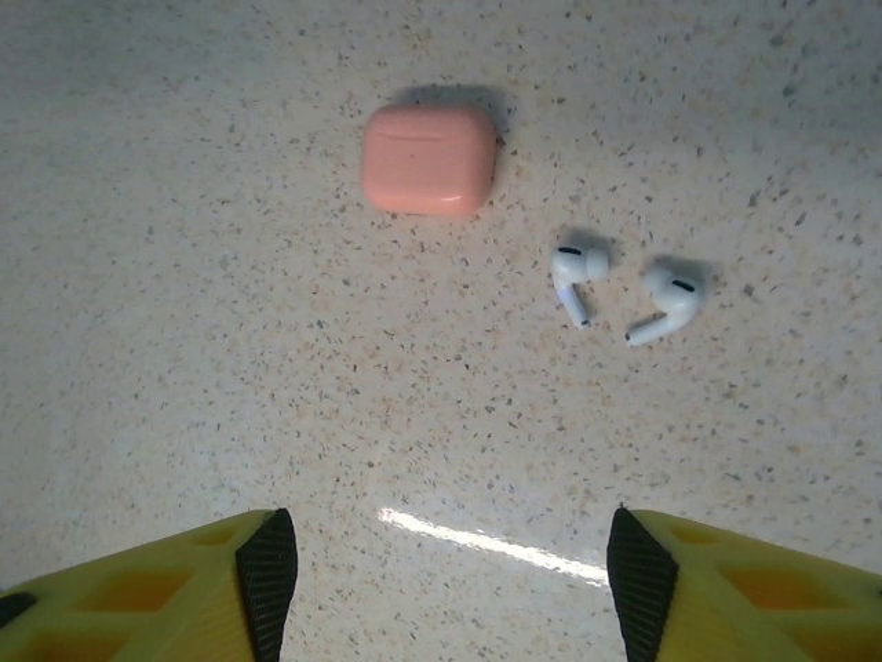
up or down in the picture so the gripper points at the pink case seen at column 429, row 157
Up.
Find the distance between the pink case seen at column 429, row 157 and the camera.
21.6cm.
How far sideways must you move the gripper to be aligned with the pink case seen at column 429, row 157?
0.8cm left.
